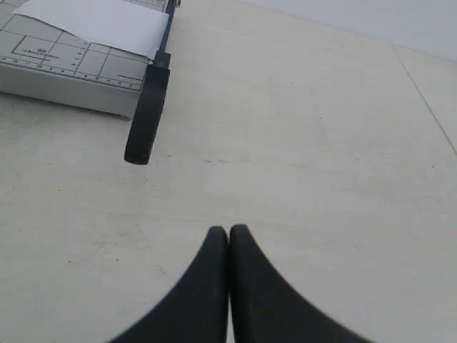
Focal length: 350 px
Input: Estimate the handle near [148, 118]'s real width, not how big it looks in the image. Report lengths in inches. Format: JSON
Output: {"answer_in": 0.7}
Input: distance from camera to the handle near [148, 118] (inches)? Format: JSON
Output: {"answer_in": 10.5}
